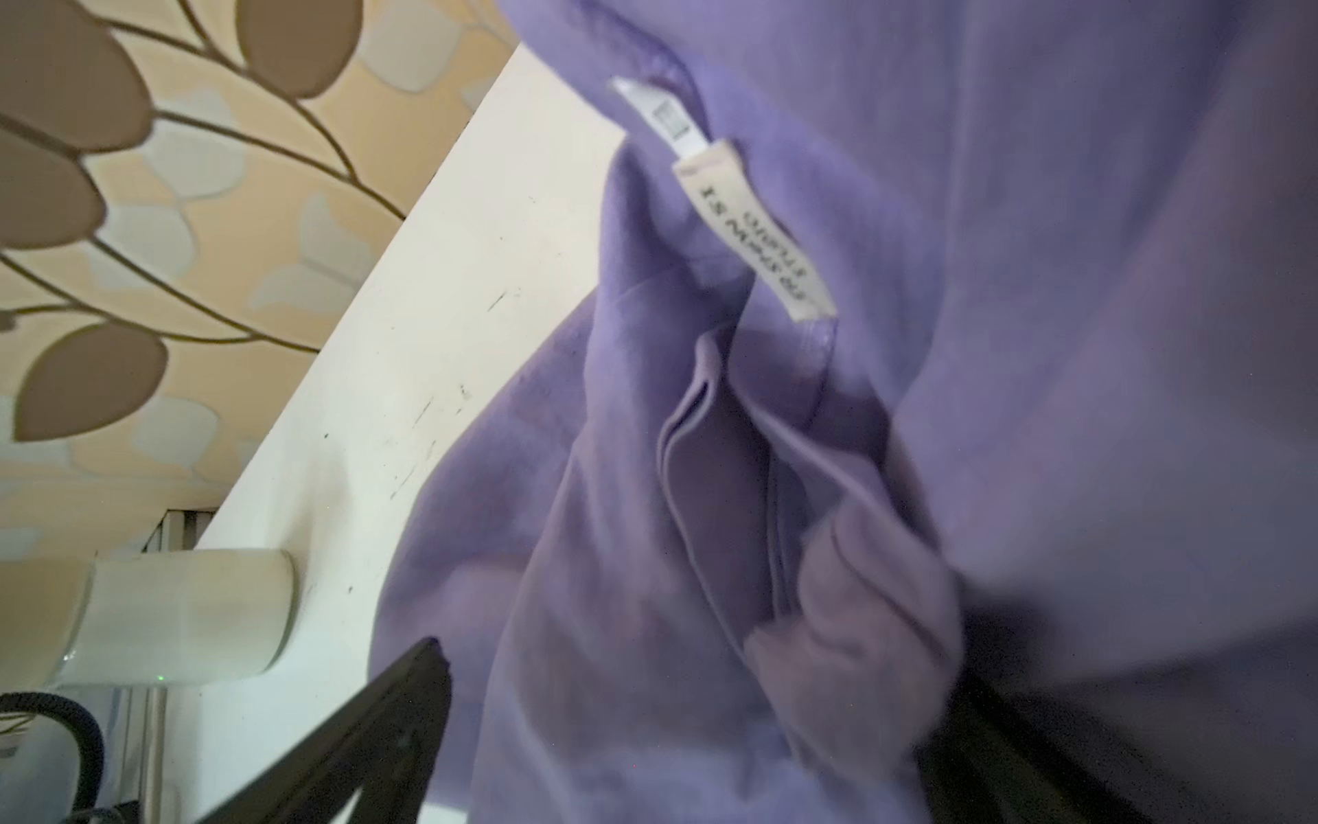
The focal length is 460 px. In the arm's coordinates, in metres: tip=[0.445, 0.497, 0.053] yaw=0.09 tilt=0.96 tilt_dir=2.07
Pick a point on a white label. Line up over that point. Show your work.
White label: at (711, 178)
Spot straight below the gripper: (742, 647)
Error right in the picture ≈ 0.031 m (as if seen from straight overhead; perspective puts the point's pixel left of the landing spot)
Error up in the picture ≈ 0.073 m
Picture right, in the arm's axes = (cos(yaw), sin(yaw)) = (cos(0.09), sin(0.09)) = (0.996, 0.090)
Picture up, in the arm's axes = (-sin(yaw), cos(yaw)) = (-0.090, 0.996)
Move = error right · picture right + error up · picture up = 0.031 · (0.996, 0.090) + 0.073 · (-0.090, 0.996) = (0.024, 0.075) m
Goal = tip + move = (0.445, 0.497) + (0.024, 0.075) = (0.469, 0.572) m
Length of the move = √(0.024² + 0.075²) = 0.079 m
Lined up already (within 0.02 m)? 0.079 ≥ 0.02, so no
